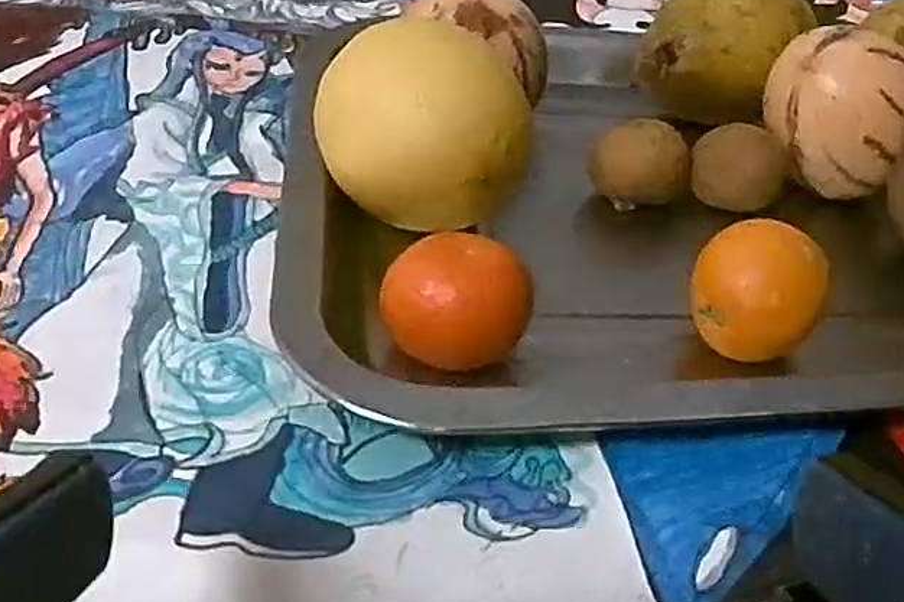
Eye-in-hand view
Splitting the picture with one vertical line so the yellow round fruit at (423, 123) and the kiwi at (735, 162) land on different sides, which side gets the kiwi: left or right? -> right
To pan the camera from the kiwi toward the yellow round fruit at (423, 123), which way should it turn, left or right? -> left
